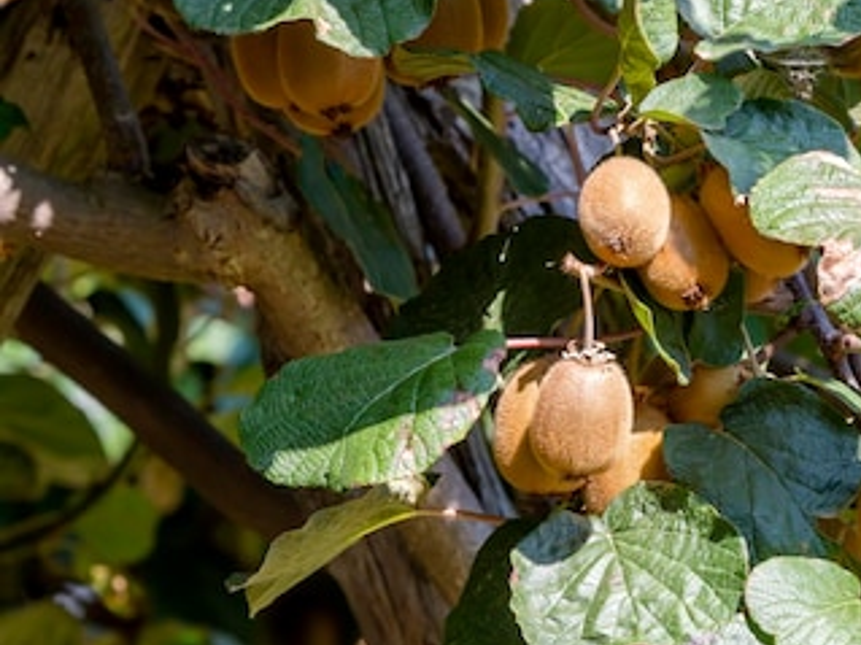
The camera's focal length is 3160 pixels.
the brown fuzzy kiwi @ (516,433) depth (from camera): 1.47 metres
direct distance the brown fuzzy kiwi @ (516,433)–the spot at pixel (668,98): 0.17 metres
which farther the spot at pixel (676,427) or the spot at pixel (112,246): The spot at pixel (112,246)
the spot at pixel (668,98) camera distance: 1.46 metres
the spot at pixel (757,411) depth estimate: 1.55 metres
direct distance the spot at pixel (757,411)–the spot at pixel (676,427): 0.04 metres
